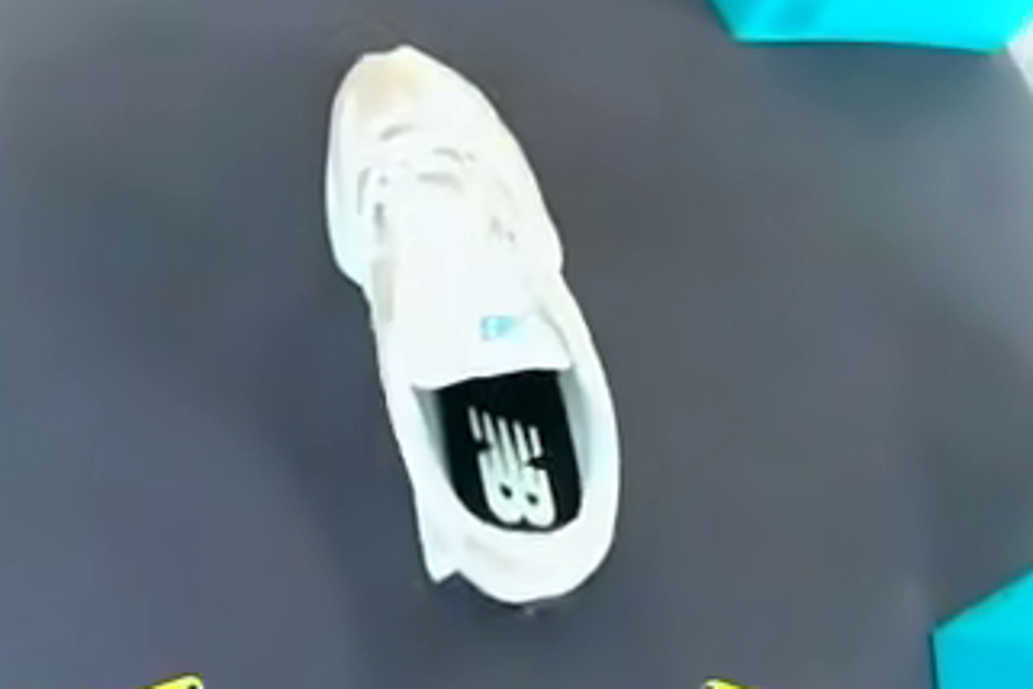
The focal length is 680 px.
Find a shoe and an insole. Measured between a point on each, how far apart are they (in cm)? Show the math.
Shoe: pixel (442, 226), depth ≈ 26.6 cm
Insole: pixel (513, 458), depth ≈ 30.9 cm
Gap in the image plane ≈ 10.0 cm
Depth gap = 30.9 - 26.6 = 4.3 cm
Total distance = √(gap in the image plane² + depth gap²) = √(10.0² + 4.3²) = 10.9 cm
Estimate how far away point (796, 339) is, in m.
0.36
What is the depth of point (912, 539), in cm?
34.5
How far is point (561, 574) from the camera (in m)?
0.25
